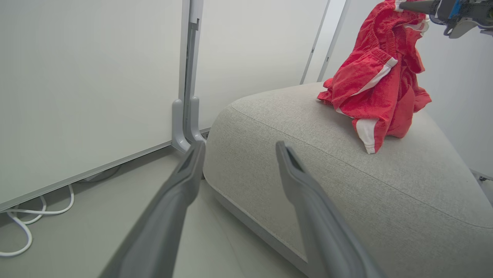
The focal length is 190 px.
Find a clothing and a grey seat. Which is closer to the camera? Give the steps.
Clothing: pixel (374, 93), depth ≈ 36.4 cm
Grey seat: pixel (404, 192), depth ≈ 27.4 cm
Compare the depths: 27.4 < 36.4
Closer: grey seat
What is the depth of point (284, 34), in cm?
104.0
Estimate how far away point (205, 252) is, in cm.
47.1
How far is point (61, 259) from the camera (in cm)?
38.6
